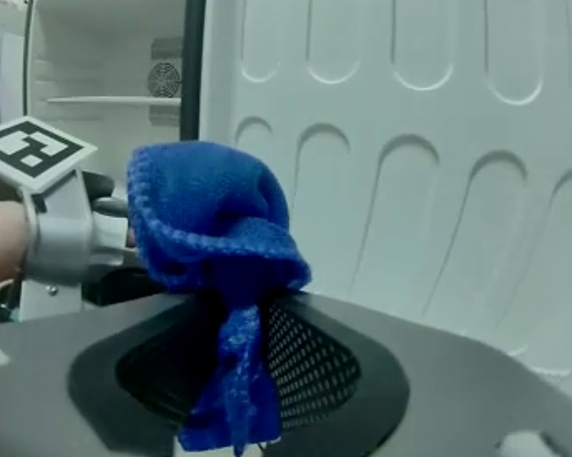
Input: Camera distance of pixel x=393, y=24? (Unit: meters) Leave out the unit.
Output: 0.126
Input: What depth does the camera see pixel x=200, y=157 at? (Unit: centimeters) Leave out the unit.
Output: 9.0
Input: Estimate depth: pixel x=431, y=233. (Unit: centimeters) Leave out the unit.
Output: 17.1
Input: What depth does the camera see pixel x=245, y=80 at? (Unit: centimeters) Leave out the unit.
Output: 18.1
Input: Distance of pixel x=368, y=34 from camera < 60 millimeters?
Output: no
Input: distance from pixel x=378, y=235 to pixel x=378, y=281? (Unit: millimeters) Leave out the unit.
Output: 40
